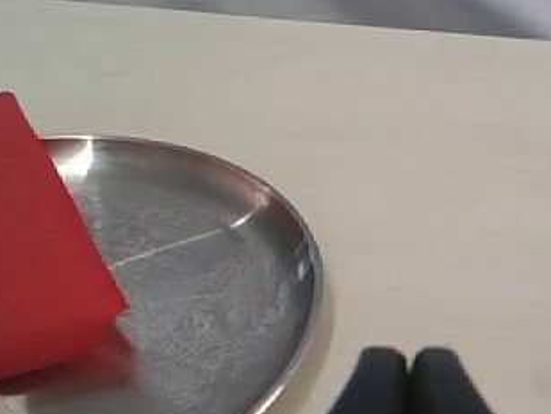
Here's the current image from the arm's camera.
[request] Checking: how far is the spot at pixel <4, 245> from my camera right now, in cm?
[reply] 39.8 centimeters.
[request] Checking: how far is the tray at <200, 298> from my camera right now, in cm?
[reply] 41.7 centimeters.
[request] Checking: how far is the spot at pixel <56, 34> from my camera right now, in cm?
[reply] 68.0 centimeters.
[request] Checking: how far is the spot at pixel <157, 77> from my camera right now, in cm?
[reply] 61.9 centimeters.
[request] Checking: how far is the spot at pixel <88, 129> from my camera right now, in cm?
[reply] 55.8 centimeters.
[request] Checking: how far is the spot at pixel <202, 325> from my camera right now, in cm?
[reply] 40.2 centimeters.
